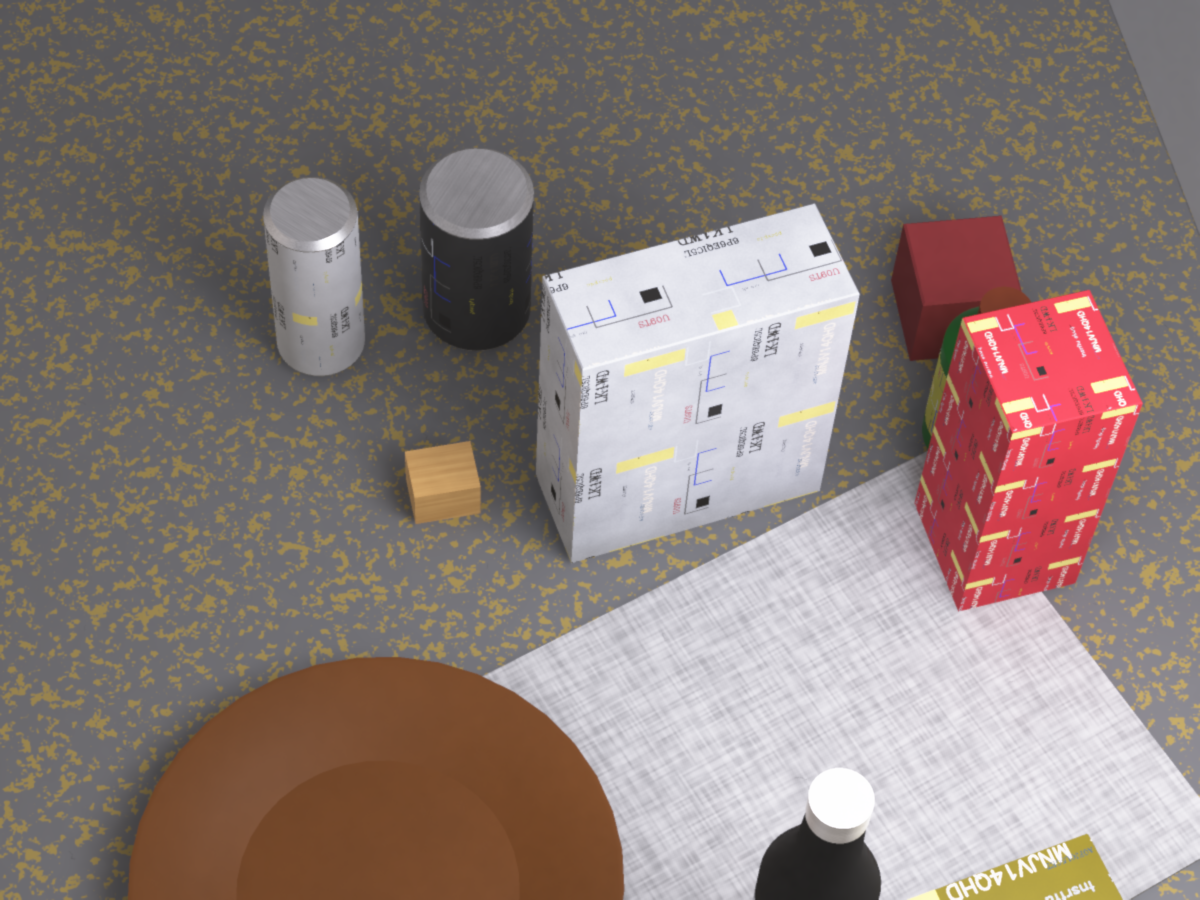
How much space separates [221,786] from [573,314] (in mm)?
322

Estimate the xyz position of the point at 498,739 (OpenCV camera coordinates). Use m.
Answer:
(-0.056, 0.159, 1.511)

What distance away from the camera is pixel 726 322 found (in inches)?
56.69

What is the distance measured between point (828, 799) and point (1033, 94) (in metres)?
0.684

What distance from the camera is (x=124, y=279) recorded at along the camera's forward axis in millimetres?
1686

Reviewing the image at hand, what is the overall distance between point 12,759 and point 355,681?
0.632ft

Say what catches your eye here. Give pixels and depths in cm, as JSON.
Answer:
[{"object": "can", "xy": [315, 275], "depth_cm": 156.2}, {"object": "block", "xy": [443, 482], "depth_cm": 158.3}]

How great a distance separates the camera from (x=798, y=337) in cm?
146.9

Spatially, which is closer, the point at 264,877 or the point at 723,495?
the point at 264,877

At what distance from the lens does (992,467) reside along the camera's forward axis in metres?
1.463

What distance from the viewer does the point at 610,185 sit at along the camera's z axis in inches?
68.48

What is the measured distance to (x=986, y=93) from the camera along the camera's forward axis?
1.791 metres

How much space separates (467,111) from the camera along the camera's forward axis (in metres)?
1.767

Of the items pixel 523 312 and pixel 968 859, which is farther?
pixel 523 312

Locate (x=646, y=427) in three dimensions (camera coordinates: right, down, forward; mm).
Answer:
(25, -12, 1492)

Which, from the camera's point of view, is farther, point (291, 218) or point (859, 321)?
point (859, 321)

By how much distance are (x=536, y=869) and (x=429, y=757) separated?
89mm

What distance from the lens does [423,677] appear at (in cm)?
152.4
